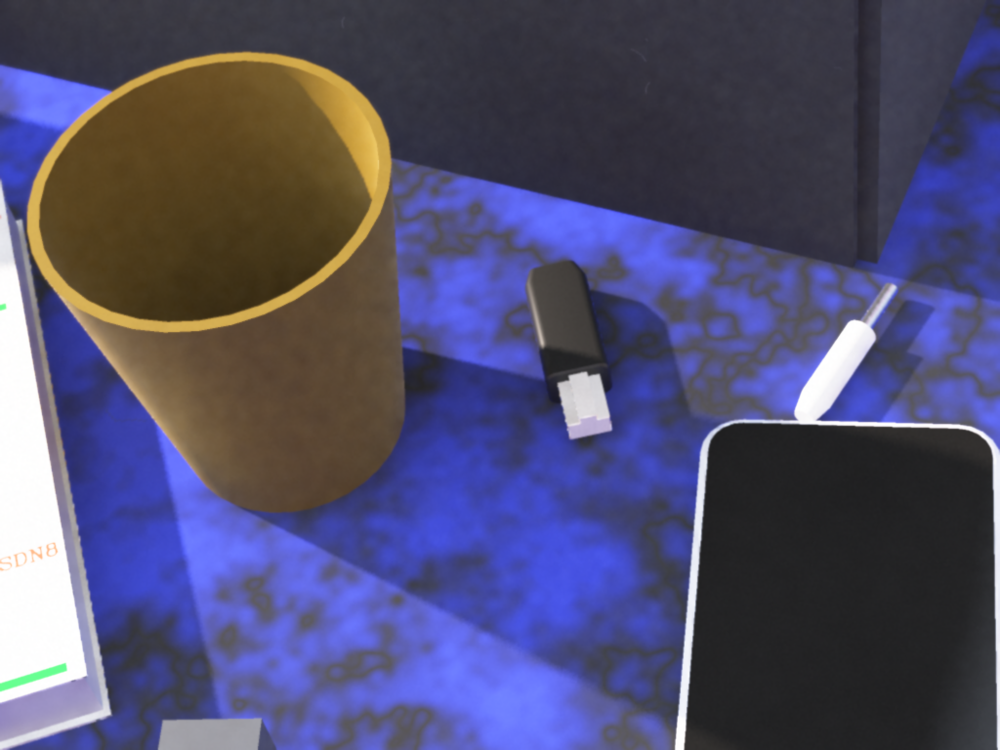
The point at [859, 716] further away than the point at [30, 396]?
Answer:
No
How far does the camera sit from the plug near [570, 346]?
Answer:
Roughly 56.4 centimetres
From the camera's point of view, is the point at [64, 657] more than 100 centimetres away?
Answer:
No
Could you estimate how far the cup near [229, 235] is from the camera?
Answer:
Roughly 56.6 centimetres
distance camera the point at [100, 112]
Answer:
Roughly 52.2 centimetres
